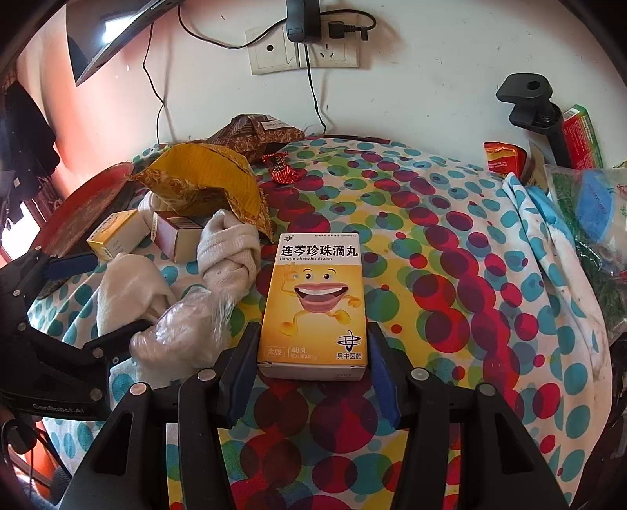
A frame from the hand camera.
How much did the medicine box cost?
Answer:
Can't tell from the photo.
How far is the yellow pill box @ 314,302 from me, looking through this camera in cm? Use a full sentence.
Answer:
Looking through the camera, the yellow pill box @ 314,302 is about 11.9 centimeters away.
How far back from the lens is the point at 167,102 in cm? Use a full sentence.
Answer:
Measured from the camera, the point at 167,102 is 36.1 centimeters away.
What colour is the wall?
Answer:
The wall is mostly white.
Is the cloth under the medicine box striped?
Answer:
No, the cloth has a pattern of dots rather than stripes.
